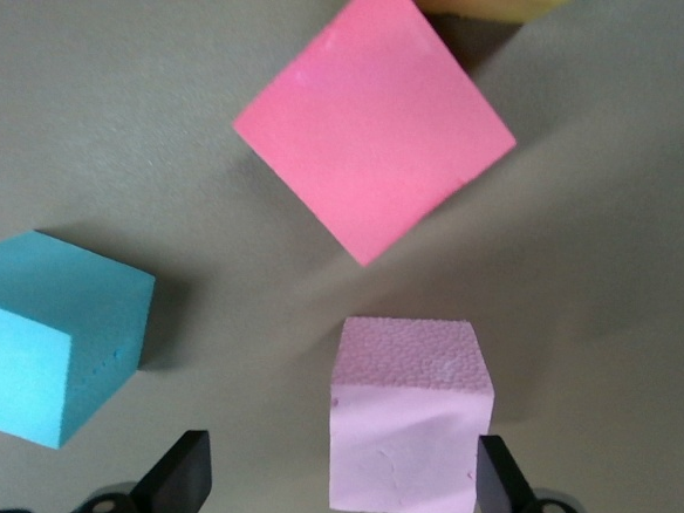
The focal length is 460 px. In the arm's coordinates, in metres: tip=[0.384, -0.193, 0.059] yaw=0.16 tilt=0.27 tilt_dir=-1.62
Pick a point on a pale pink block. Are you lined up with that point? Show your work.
Pale pink block: pixel (405, 435)
Going straight down, the gripper lands at: (347, 439)
Gap right in the image ≈ 0.023 m
Gap up in the image ≈ 0.001 m
Image right, in the arm's axes = (cos(yaw), sin(yaw)) = (cos(0.16), sin(0.16)) = (0.987, 0.159)
Image up, in the arm's axes = (-sin(yaw), cos(yaw)) = (-0.159, 0.987)
Move = gap right × image right + gap up × image up = 0.023 × (0.987, 0.159) + 0.001 × (-0.159, 0.987) = (0.023, 0.005) m
New position = tip + move = (0.384, -0.193) + (0.023, 0.005) = (0.407, -0.188) m
Distance to move = √(0.023² + 0.005²) = 0.024 m
Lined up (within 0.02 m)? 0.024 ≥ 0.02, so no
